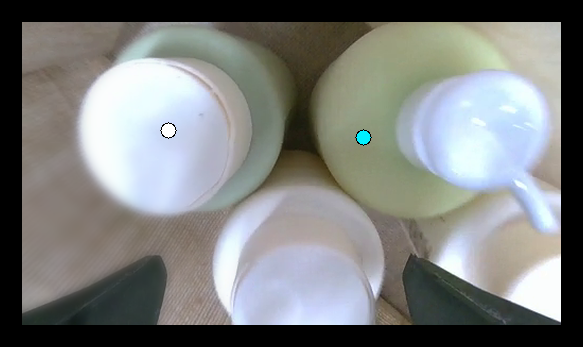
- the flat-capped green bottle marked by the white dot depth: 4.7 in
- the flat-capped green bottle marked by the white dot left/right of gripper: left
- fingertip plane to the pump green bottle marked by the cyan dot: 1.4 in
